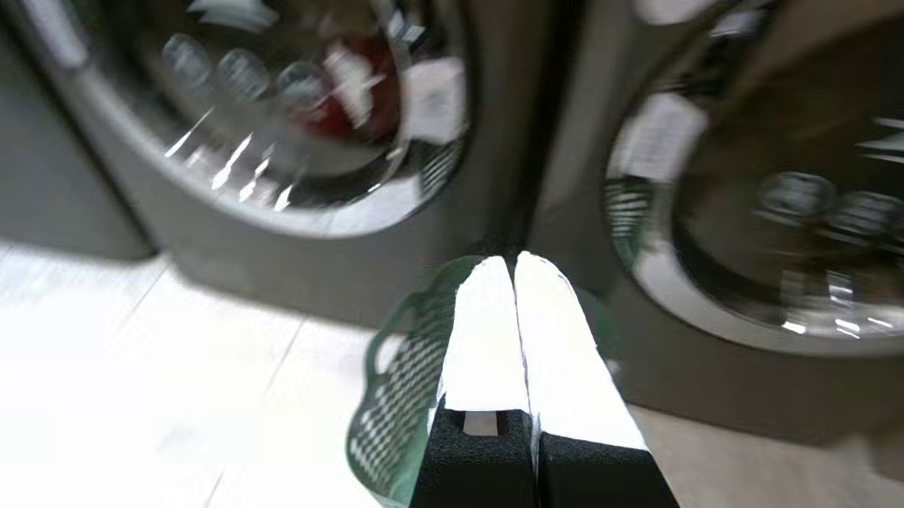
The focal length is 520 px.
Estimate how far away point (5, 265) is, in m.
1.08
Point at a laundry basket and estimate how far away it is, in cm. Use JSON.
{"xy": [386, 441], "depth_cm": 70.2}
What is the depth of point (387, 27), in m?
0.53
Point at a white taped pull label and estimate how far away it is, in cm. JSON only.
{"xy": [662, 132], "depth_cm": 51.7}
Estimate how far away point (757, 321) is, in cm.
67.6
